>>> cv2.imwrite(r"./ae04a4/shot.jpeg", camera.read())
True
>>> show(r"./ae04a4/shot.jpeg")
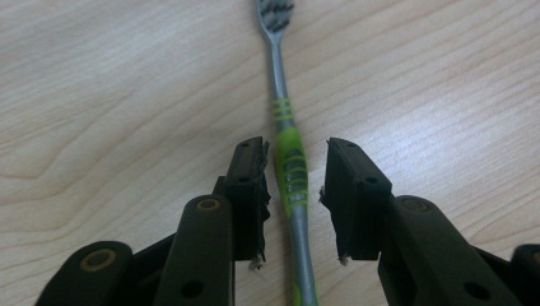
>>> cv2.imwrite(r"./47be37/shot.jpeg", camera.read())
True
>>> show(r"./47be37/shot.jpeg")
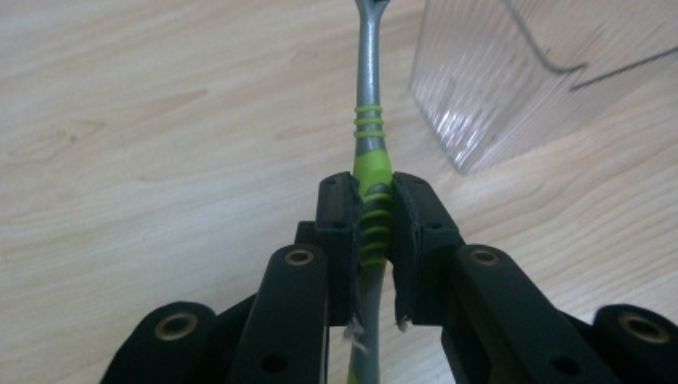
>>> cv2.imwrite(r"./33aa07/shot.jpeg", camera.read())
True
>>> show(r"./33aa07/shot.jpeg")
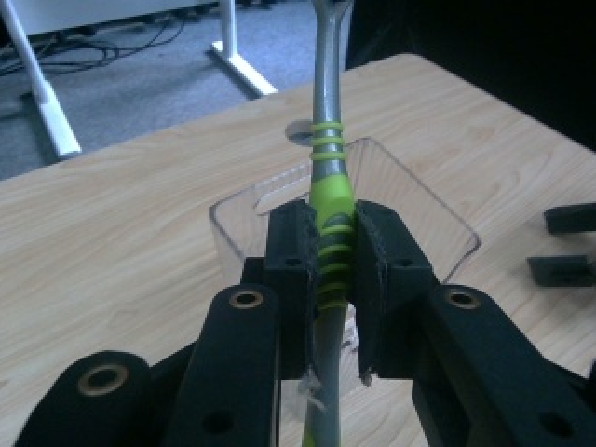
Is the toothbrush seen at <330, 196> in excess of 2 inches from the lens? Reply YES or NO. YES
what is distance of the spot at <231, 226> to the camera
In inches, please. about 8 inches
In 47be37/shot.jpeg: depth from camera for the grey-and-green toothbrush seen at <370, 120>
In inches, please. about 4 inches
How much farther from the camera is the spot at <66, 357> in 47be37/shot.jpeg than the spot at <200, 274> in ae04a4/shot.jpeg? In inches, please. 5 inches
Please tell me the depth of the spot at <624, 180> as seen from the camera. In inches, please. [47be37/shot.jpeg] about 9 inches
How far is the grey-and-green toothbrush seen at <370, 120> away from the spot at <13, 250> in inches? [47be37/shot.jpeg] about 9 inches
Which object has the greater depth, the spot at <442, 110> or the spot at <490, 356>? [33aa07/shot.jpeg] the spot at <442, 110>
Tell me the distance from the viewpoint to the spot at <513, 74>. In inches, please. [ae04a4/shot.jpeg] about 5 inches
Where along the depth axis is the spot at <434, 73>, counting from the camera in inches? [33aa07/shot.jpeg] about 21 inches
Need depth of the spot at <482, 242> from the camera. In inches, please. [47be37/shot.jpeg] about 8 inches
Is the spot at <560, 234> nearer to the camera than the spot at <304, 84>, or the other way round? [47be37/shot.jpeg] the spot at <560, 234>
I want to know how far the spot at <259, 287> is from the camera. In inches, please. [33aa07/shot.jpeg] about 3 inches
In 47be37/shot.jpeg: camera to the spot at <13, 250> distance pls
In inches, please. about 8 inches
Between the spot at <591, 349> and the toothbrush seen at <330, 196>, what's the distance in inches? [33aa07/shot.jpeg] about 11 inches
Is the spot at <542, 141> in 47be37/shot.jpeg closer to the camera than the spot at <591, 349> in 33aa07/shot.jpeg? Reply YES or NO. YES
